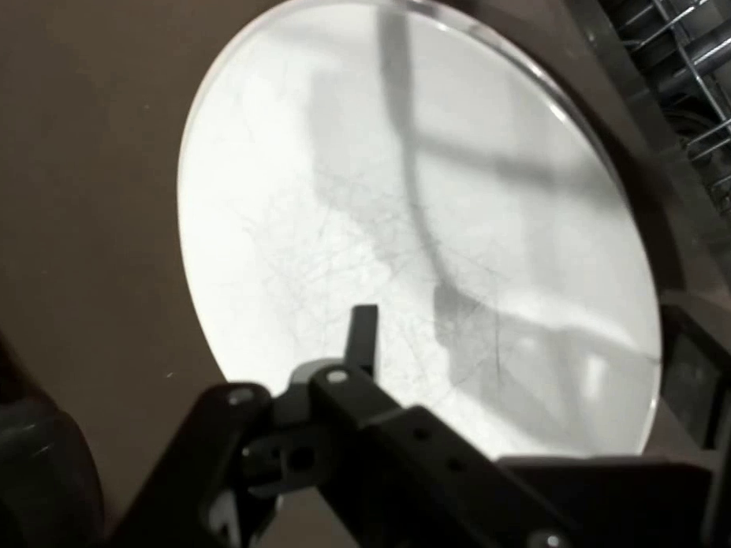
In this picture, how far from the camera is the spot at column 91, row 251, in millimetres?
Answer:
356 mm.
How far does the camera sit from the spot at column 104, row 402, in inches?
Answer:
16.5 in.
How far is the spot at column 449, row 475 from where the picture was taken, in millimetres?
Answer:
81 mm.
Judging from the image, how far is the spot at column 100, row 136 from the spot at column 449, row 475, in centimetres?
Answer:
29.0 cm.
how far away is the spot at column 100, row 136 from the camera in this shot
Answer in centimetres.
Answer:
31.0 cm.
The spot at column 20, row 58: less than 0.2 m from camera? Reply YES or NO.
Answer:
NO.
